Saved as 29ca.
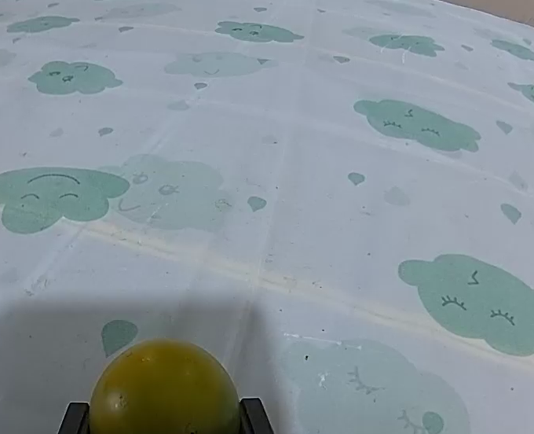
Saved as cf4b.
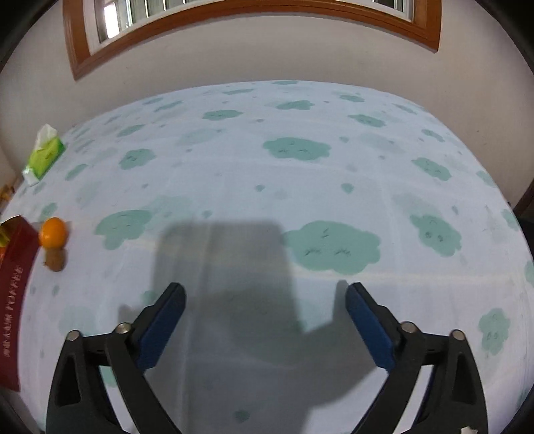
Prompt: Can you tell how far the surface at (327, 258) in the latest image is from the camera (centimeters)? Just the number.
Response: 13.0

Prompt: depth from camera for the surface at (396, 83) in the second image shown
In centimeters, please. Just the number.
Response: 47.0

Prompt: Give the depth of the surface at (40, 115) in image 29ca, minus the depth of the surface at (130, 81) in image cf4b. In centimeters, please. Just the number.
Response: -29.4

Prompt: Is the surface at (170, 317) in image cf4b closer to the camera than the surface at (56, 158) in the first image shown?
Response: Yes

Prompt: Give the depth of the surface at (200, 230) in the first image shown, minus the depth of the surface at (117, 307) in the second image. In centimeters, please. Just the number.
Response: 6.8

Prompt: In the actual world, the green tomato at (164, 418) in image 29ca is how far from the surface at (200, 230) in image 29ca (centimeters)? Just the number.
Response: 9.4

